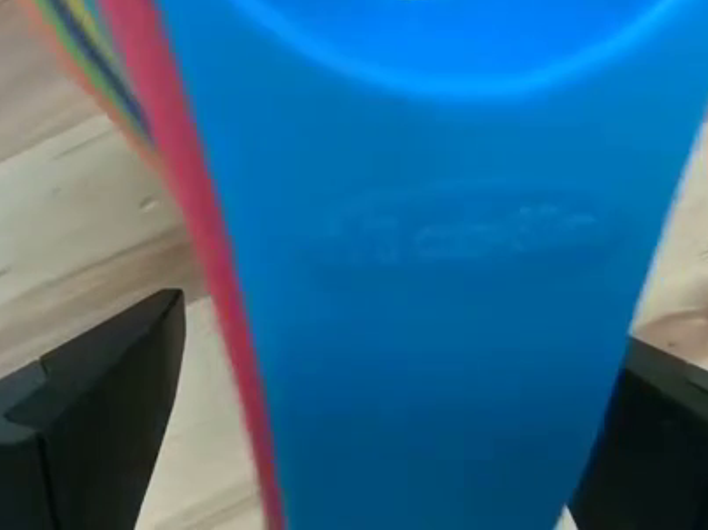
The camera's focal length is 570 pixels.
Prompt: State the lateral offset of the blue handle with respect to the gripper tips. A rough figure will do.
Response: Right: 3 mm.

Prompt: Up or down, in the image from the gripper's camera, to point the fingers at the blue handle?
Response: Up.

